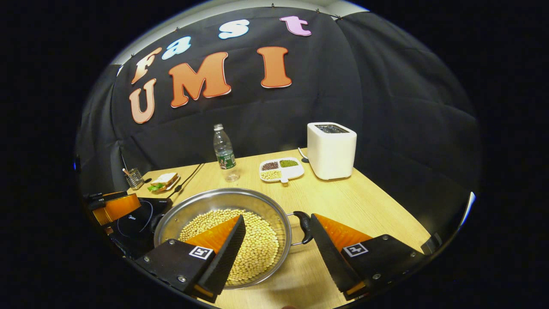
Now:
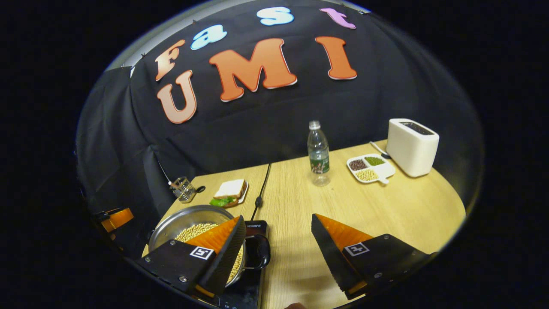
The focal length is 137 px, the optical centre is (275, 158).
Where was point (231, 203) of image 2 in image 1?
[161, 188]
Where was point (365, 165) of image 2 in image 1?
[277, 167]
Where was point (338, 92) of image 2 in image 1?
[268, 100]
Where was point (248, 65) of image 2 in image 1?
[195, 77]
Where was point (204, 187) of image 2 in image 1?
[151, 179]
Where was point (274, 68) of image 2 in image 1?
[214, 80]
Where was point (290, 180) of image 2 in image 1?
[210, 176]
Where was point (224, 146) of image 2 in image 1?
[171, 145]
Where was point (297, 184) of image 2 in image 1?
[212, 179]
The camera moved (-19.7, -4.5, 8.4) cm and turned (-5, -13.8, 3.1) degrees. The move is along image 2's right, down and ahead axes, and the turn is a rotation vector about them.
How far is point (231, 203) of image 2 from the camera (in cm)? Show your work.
Match in image 1: (161, 188)
Lens distortion: too large to triangulate
Depth ≈ 41.7 cm
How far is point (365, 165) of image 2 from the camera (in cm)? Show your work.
Match in image 1: (277, 167)
Lens distortion: too large to triangulate
Depth ≈ 43.1 cm
